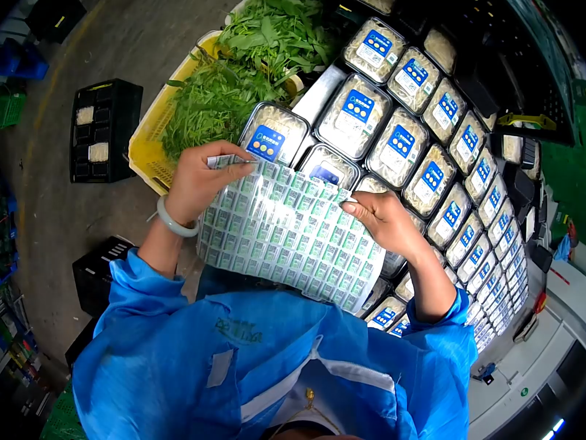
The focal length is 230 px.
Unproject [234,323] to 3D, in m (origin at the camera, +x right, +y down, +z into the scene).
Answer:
(-0.068, 0.123, 0.241)

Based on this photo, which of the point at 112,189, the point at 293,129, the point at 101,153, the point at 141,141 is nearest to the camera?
the point at 293,129

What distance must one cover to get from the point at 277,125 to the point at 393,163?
267 millimetres

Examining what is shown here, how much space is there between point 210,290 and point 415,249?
0.484m

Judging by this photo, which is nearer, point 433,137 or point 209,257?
point 209,257

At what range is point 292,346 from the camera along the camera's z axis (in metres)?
0.205

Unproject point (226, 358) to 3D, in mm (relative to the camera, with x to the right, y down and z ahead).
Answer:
(-59, 127, 171)

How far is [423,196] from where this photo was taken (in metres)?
0.498

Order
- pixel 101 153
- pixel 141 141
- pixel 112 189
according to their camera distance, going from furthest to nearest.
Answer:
pixel 112 189, pixel 101 153, pixel 141 141

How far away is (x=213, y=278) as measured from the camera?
568 millimetres

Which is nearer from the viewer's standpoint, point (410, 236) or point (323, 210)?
point (410, 236)

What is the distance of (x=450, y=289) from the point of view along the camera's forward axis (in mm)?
290

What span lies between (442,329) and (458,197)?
414 mm

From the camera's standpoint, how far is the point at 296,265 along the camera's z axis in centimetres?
32.8

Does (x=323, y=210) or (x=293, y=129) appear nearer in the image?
(x=323, y=210)

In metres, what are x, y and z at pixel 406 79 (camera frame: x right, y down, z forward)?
(0.269, -0.324, 0.398)

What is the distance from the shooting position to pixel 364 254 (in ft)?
0.994

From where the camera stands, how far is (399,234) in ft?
0.871

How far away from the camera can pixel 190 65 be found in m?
0.573

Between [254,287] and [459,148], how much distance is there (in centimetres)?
64.3

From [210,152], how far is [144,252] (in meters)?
0.166

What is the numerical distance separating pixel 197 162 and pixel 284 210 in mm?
130

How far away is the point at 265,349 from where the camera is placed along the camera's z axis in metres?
0.217
